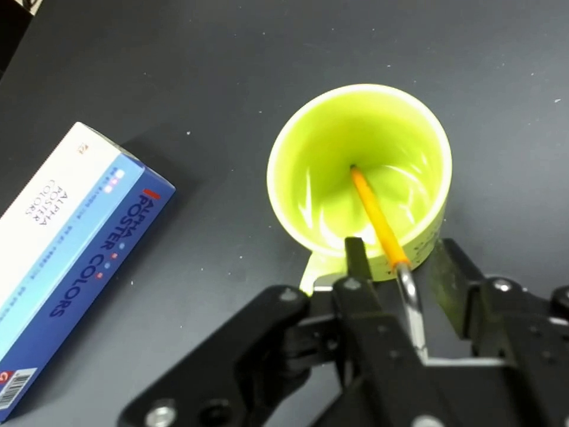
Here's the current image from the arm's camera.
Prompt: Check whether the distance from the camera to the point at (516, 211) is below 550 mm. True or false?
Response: true

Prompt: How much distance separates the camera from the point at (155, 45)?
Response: That's 379 mm.

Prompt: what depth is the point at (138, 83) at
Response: About 372 mm.

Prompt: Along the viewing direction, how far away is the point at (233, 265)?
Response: Roughly 303 mm from the viewpoint.

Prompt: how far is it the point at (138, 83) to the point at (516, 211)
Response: About 306 mm apart.

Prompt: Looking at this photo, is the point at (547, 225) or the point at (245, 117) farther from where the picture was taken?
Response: The point at (245, 117) is the farther one.

